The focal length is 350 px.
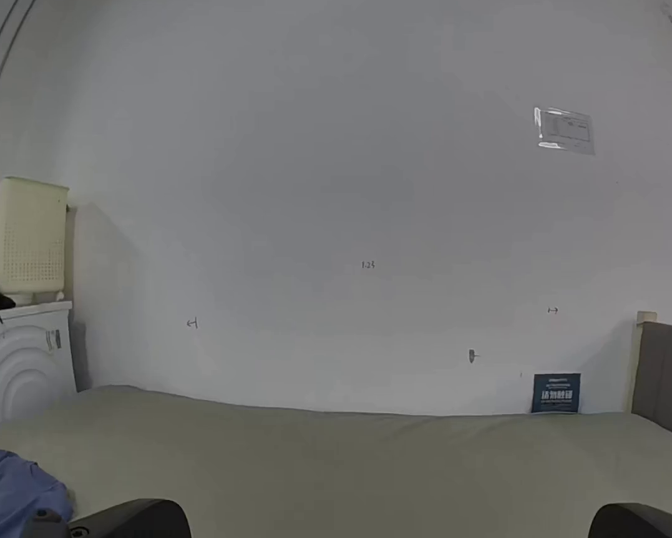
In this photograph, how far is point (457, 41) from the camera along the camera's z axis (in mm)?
1141

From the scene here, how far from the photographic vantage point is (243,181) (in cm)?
120.1

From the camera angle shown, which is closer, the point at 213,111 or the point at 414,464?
the point at 414,464

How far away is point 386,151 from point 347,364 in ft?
2.334

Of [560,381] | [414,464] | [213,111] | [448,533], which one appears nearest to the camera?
[448,533]

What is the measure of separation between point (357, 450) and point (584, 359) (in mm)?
885

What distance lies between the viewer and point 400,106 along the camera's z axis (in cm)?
115.2

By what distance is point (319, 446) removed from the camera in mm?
808

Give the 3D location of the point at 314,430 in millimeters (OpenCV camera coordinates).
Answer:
(-71, 445, 918)

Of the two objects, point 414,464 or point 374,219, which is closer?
point 414,464

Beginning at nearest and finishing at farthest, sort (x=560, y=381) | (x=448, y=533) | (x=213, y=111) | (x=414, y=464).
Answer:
(x=448, y=533)
(x=414, y=464)
(x=560, y=381)
(x=213, y=111)

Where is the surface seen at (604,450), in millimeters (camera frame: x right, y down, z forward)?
(646, 421, 605)

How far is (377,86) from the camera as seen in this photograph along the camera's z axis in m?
1.165

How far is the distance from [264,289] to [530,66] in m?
1.282

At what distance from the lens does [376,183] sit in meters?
1.147

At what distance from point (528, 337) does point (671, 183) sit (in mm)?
954

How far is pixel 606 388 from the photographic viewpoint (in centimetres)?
99.5

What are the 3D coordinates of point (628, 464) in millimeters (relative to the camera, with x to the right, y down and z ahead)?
(643, 413, 512)

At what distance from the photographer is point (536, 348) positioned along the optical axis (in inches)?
41.25

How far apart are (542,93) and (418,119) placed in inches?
19.67

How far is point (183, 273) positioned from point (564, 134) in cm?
145.8

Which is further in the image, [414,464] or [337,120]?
[337,120]

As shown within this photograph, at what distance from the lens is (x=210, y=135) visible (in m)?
1.227
